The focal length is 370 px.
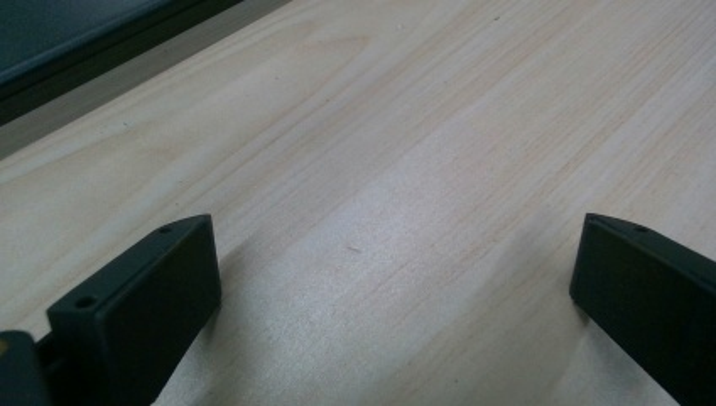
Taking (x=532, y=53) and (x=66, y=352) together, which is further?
(x=532, y=53)

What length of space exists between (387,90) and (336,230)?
75 mm

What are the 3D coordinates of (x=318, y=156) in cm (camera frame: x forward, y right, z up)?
(15.5, -1.7, 2.0)

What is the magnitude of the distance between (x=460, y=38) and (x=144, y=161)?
0.162m

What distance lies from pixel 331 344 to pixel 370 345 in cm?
1.3

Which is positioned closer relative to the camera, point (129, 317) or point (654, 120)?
point (129, 317)

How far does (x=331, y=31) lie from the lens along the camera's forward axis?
19.1 centimetres

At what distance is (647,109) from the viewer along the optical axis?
16.7 centimetres

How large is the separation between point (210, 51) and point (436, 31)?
0.117 meters

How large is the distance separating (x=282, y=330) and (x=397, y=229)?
0.054 meters

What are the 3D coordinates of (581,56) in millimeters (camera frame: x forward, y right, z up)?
(183, 112, 74)

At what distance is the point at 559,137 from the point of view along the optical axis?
15.9 cm

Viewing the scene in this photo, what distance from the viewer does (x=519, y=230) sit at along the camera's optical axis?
5.47 inches

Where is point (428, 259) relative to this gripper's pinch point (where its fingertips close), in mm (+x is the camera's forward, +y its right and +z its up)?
(20, 16, -13)

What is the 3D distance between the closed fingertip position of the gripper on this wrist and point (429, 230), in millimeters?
31

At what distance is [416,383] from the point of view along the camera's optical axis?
0.115m

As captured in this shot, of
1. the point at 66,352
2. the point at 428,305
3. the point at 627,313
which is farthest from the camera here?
the point at 428,305

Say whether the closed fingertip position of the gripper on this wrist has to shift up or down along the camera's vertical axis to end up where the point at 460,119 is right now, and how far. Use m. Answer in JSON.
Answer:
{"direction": "up", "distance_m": 0.045}

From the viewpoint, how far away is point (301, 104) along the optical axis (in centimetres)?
16.8

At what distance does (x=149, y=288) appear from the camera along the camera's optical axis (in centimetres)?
6.7

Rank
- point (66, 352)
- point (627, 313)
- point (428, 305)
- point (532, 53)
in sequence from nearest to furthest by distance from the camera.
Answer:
point (66, 352) < point (627, 313) < point (428, 305) < point (532, 53)

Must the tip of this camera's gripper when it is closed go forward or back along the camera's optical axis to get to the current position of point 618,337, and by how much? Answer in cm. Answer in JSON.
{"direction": "back", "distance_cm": 3.0}

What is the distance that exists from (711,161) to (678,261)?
0.409 ft

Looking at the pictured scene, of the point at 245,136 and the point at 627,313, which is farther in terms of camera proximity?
the point at 245,136

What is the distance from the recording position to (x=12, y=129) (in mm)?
161

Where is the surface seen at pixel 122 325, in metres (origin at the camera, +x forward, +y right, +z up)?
(0.060, -0.039, -0.020)

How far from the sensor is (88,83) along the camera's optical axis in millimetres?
174
